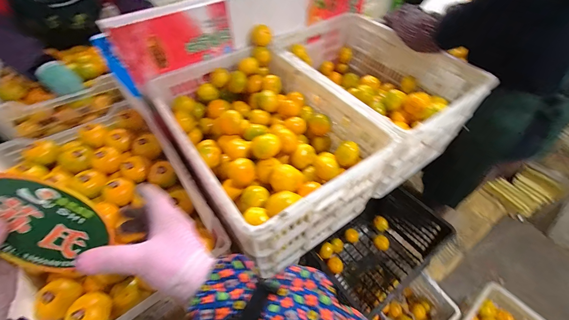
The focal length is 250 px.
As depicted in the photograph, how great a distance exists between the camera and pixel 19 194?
22.7cm

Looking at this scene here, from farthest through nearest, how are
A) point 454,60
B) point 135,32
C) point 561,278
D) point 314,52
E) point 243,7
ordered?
point 561,278
point 314,52
point 454,60
point 243,7
point 135,32

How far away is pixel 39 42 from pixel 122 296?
2.407 feet

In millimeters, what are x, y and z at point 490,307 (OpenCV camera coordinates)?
(814, 583, 982)

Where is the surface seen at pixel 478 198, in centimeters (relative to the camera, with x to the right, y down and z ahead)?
(119.1, 23.7, 152.5)

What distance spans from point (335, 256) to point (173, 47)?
1.028 metres

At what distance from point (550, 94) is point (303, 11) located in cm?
77.4

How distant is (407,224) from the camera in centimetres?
121.5

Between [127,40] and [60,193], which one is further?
[127,40]

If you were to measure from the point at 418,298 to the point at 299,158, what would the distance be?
1002mm

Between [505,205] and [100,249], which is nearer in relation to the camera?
[100,249]

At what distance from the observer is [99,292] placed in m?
0.464

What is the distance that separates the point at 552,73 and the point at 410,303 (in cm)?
101.9

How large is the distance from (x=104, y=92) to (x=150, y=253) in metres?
0.669

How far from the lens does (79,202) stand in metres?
0.255

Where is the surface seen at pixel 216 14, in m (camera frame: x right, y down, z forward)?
(-0.191, -0.407, 0.698)

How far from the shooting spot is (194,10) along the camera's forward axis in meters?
0.646

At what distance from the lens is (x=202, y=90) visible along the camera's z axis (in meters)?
0.821

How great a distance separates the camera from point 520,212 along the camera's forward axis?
1475 millimetres

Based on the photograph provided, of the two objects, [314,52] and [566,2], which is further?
[314,52]

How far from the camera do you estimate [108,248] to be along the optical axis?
0.233 m

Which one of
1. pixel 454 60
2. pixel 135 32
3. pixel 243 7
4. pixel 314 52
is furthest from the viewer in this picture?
pixel 314 52

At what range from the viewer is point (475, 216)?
4.586ft
